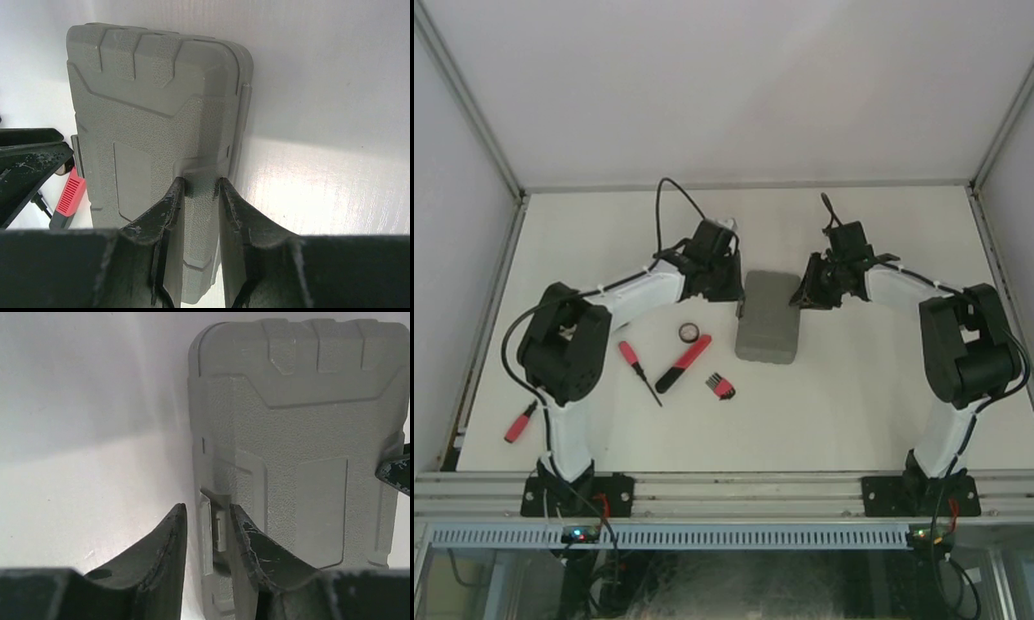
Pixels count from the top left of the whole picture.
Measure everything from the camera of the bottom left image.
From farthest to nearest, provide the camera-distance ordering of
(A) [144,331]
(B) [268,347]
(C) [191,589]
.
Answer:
(C) [191,589] → (A) [144,331] → (B) [268,347]

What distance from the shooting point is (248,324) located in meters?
0.146

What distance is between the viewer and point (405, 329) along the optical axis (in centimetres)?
16.5

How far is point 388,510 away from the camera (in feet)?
0.623

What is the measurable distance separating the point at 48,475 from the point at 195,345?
3.92 inches

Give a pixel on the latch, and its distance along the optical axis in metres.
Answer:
(207, 538), 0.166 metres

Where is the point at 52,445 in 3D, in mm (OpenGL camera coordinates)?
(-78, 10, -168)

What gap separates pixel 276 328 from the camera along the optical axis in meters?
0.148

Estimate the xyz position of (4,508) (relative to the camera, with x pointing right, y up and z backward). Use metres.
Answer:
(-0.103, -0.022, -0.169)

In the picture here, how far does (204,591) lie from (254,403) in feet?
0.374

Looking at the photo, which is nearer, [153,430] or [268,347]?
[268,347]

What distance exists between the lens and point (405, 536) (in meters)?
0.270

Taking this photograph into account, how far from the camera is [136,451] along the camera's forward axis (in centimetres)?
18.2

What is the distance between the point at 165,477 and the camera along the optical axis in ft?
0.627

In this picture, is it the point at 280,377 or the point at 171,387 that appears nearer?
the point at 280,377

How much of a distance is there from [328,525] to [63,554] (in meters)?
0.149

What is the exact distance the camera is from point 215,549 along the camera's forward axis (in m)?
0.168

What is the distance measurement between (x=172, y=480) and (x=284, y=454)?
0.068 metres
